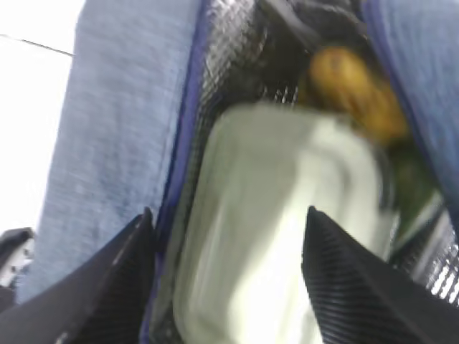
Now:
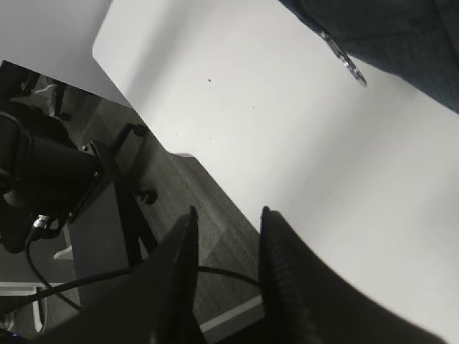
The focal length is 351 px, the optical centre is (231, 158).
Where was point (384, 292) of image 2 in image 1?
out of view
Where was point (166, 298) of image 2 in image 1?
on the gripper
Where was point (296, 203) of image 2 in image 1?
out of view
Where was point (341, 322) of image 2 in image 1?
on the gripper
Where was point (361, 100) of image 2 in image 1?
out of view
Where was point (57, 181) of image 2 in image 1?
out of view
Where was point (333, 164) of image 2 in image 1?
out of view
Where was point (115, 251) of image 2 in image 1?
out of view
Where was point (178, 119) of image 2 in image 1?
out of view
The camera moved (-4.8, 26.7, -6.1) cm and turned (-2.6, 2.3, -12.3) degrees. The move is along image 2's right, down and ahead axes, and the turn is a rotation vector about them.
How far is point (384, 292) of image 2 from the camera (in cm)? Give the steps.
Match in image 1: out of view, so can't triangulate
Depth ≈ 24.1 cm
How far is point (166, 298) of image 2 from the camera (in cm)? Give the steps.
Match in image 1: it moves with the camera, so can't triangulate
Depth ≈ 7.0 cm
